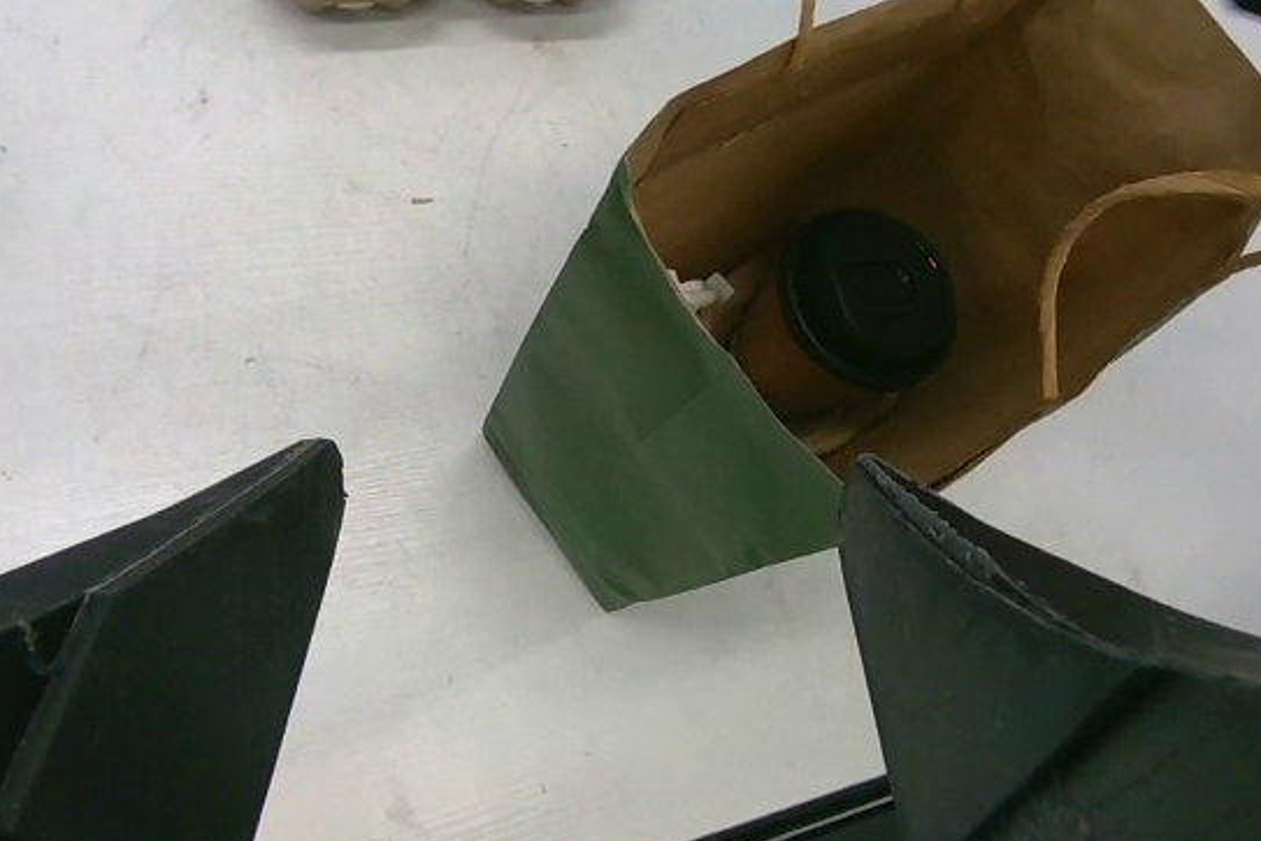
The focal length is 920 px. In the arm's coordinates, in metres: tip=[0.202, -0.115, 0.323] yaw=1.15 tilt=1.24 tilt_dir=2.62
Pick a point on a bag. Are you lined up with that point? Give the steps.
Bag: at (976, 108)
Spot straight below the gripper: (427, 608)
Gap right in the image ≈ 0.188 m
Gap up in the image ≈ 0.189 m
Image right, in the arm's axes = (cos(yaw), sin(yaw)) = (cos(1.15), sin(1.15)) = (0.408, 0.913)
Image up, in the arm's axes = (-sin(yaw), cos(yaw)) = (-0.913, 0.408)
Move = gap right × image right + gap up × image up = 0.188 × (0.408, 0.913) + 0.189 × (-0.913, 0.408) = (-0.096, 0.249) m
Goal = tip + move = (0.202, -0.115) + (-0.096, 0.249) = (0.106, 0.134) m
Length of the move = √((-0.096)² + 0.249²) = 0.267 m
Lined up (within 0.02 m)? 0.267 ≥ 0.02, so no
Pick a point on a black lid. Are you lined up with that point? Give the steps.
Black lid: at (867, 289)
Spot straight below the gripper: (427, 608)
Gap right in the image ≈ 0.165 m
Gap up in the image ≈ 0.130 m
Image right, in the arm's axes = (cos(yaw), sin(yaw)) = (cos(1.15), sin(1.15)) = (0.408, 0.913)
Image up, in the arm's axes = (-sin(yaw), cos(yaw)) = (-0.913, 0.408)
Move = gap right × image right + gap up × image up = 0.165 × (0.408, 0.913) + 0.130 × (-0.913, 0.408) = (-0.051, 0.204) m
Goal = tip + move = (0.202, -0.115) + (-0.051, 0.204) = (0.151, 0.089) m
Length of the move = √((-0.051)² + 0.204²) = 0.210 m
Lined up (within 0.02 m)? 0.210 ≥ 0.02, so no
